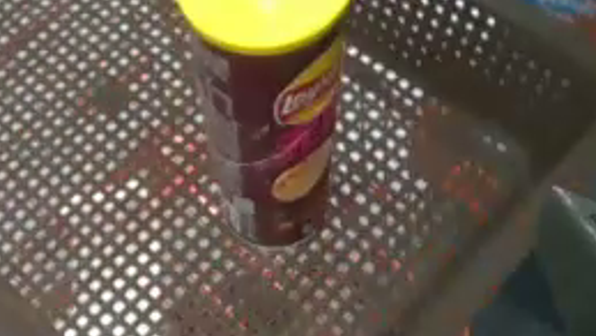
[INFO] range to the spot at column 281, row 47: 29.6 cm
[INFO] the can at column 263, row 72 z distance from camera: 30.9 cm
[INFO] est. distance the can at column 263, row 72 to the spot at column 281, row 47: 1.6 cm
